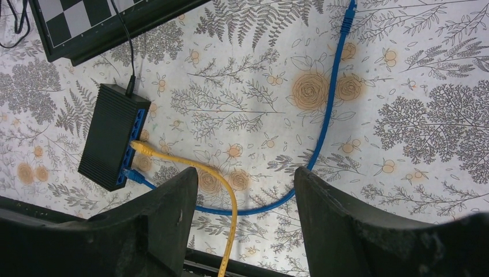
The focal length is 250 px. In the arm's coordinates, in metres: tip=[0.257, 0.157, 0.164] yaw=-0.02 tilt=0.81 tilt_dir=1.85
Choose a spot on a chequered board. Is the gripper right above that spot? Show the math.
Chequered board: at (72, 17)
Where the gripper would land: (286, 142)
Error right in the image ≈ -0.274 m
Error up in the image ≈ 0.162 m
Image right, in the arm's axes = (cos(yaw), sin(yaw)) = (cos(-0.02), sin(-0.02)) = (1.000, -0.020)
Image up, in the arm's axes = (-sin(yaw), cos(yaw)) = (0.020, 1.000)
Move = error right × image right + error up × image up = -0.274 × (1.000, -0.020) + 0.162 × (0.020, 1.000) = (-0.271, 0.167) m
Goal = tip + move = (0.257, 0.157) + (-0.271, 0.167) = (-0.014, 0.324) m
Distance to move = √((-0.271)² + 0.167²) = 0.318 m
Lined up (within 0.02 m)? 0.318 ≥ 0.02, so no
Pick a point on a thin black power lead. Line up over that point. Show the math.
Thin black power lead: at (131, 85)
Where the gripper would land: (286, 142)
Error right in the image ≈ -0.209 m
Error up in the image ≈ 0.074 m
Image right, in the arm's axes = (cos(yaw), sin(yaw)) = (cos(-0.02), sin(-0.02)) = (1.000, -0.020)
Image up, in the arm's axes = (-sin(yaw), cos(yaw)) = (0.020, 1.000)
Move = error right × image right + error up × image up = -0.209 × (1.000, -0.020) + 0.074 × (0.020, 1.000) = (-0.208, 0.078) m
Goal = tip + move = (0.257, 0.157) + (-0.208, 0.078) = (0.049, 0.235) m
Distance to move = √((-0.208)² + 0.078²) = 0.222 m
Lined up before the move (within 0.02 m)? 0.222 ≥ 0.02, so no
